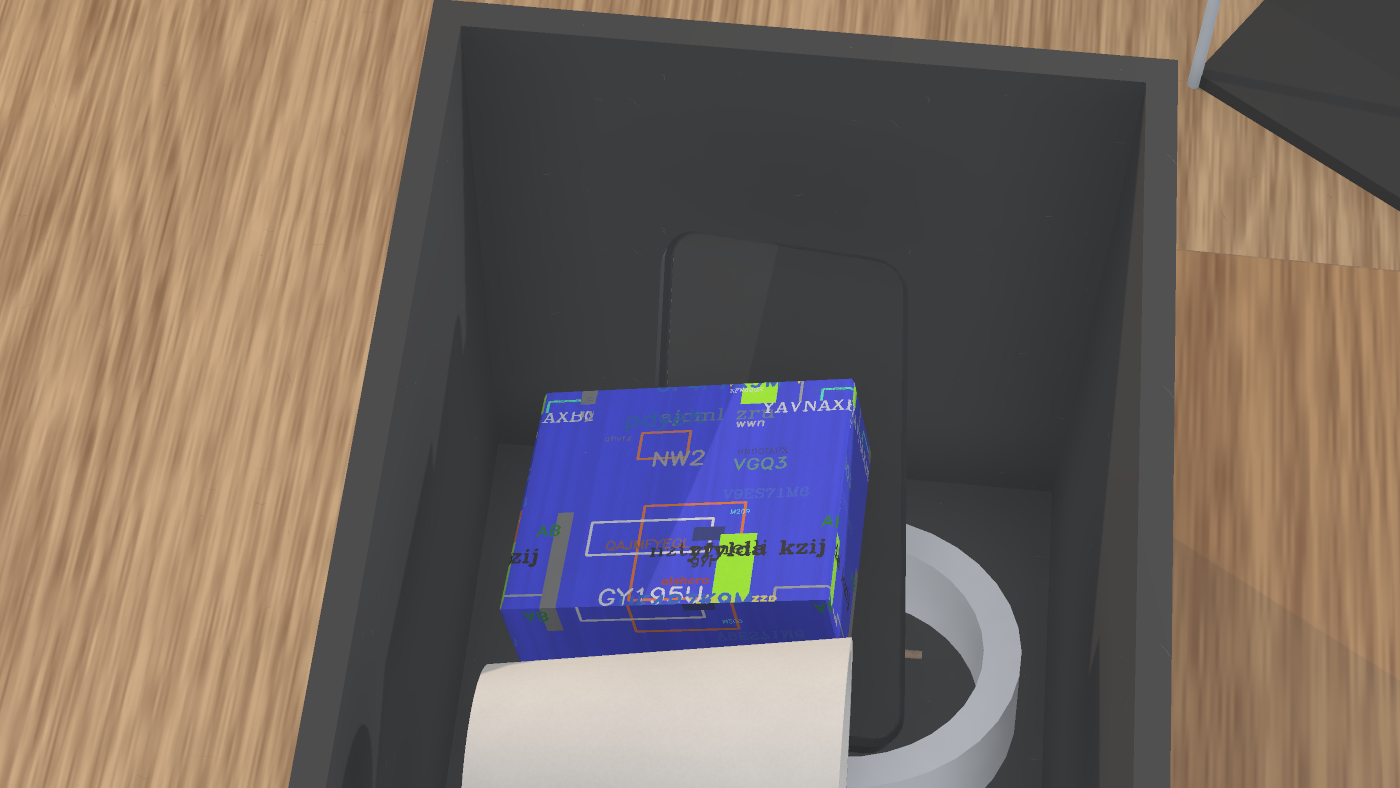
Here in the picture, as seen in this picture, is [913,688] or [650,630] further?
[913,688]

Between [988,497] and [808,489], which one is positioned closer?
[808,489]

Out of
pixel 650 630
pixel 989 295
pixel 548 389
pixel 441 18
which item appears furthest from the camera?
pixel 548 389

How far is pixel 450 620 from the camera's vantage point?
876mm

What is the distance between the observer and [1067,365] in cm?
89.4

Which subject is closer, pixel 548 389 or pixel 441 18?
pixel 441 18

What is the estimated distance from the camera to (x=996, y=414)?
92.2 cm

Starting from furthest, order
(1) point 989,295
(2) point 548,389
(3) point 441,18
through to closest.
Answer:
(2) point 548,389
(1) point 989,295
(3) point 441,18

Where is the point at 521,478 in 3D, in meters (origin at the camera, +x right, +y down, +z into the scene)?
(-0.059, 0.028, 0.959)

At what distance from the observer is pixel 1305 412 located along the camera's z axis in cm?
98.0

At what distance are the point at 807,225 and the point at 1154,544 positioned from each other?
18.4 centimetres

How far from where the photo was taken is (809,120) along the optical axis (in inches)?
31.59

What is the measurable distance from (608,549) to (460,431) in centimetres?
12.9

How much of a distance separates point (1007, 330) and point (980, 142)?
9.3cm

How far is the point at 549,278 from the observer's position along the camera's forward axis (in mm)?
881

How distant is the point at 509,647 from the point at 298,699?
945 millimetres

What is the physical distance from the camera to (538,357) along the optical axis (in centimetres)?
91.9

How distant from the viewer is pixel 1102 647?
2.493 ft

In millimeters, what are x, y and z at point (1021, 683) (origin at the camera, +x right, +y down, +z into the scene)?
(101, 91, 922)

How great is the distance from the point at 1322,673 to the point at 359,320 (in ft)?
3.804

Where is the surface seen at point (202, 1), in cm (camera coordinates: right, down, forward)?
(-36.5, -28.8, 214.2)

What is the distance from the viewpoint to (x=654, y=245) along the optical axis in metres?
0.860

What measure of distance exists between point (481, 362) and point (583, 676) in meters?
0.225
